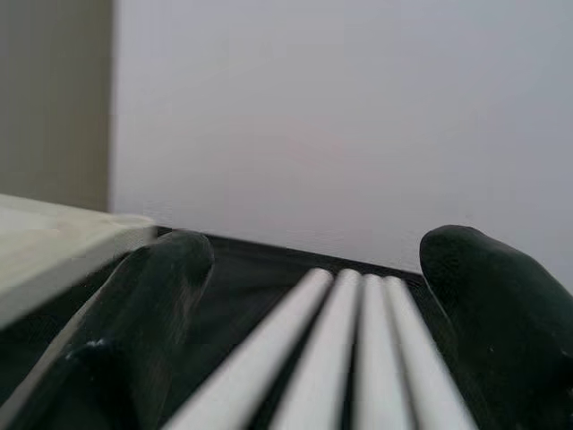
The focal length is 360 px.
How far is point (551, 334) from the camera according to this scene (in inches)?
2.31

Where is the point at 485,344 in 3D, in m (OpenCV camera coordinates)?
(0.039, 0.026, 0.071)

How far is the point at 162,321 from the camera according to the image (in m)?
0.067

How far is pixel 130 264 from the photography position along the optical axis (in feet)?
0.234

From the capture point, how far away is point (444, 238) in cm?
9.1

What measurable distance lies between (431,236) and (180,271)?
65mm

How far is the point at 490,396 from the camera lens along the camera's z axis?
0.233 feet

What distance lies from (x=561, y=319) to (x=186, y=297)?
0.071 meters

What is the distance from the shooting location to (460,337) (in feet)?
0.266

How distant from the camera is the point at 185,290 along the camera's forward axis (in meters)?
0.080

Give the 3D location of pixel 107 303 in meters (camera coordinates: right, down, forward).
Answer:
(-0.030, 0.016, 0.061)

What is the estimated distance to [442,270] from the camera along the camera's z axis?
91 millimetres

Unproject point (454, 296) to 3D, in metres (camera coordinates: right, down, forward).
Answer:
(0.039, 0.020, 0.085)

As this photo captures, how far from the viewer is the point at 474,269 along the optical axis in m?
0.077

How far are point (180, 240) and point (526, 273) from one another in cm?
7.2
